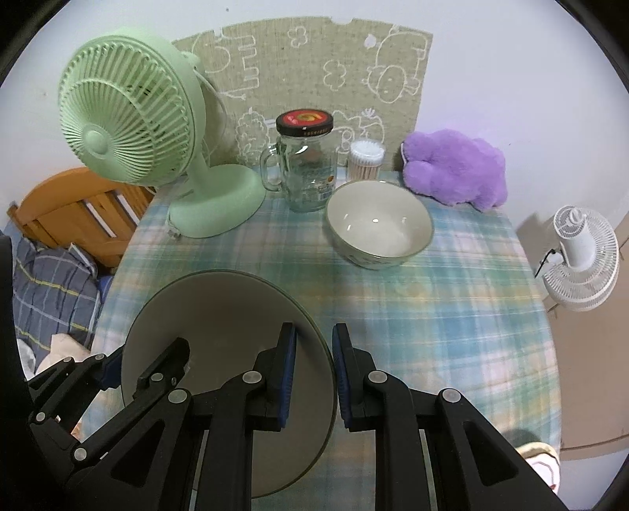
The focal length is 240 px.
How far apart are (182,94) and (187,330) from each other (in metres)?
0.192

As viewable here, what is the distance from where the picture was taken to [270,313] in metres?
0.129

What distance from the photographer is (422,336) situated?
0.257 metres

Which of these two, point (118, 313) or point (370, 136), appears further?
point (370, 136)

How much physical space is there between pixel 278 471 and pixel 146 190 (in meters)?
0.582

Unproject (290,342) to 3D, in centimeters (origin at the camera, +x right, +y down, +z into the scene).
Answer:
(-1.0, 3.2, 10.0)

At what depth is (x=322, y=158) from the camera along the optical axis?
29.0cm

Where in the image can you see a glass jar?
(305, 165)

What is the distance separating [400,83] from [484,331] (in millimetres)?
394

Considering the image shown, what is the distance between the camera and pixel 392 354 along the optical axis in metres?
0.248

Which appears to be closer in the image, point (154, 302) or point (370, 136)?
point (154, 302)

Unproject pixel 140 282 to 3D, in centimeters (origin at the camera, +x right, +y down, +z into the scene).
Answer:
(-26.2, 2.0, 30.2)

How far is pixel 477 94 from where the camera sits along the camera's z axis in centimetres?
26.7

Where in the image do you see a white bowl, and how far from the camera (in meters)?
(379,228), 0.317 meters

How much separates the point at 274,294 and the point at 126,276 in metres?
0.335

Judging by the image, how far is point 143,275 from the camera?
1.010 ft

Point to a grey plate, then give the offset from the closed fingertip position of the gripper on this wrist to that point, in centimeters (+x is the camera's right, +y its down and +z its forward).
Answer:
(220, 315), offset (-5.7, -0.8, 1.0)

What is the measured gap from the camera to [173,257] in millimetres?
325

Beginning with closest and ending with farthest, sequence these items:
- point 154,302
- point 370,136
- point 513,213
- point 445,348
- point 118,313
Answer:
point 154,302 → point 445,348 → point 118,313 → point 370,136 → point 513,213

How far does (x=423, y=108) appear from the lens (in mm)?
319

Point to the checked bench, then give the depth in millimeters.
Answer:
[452,315], 269 millimeters
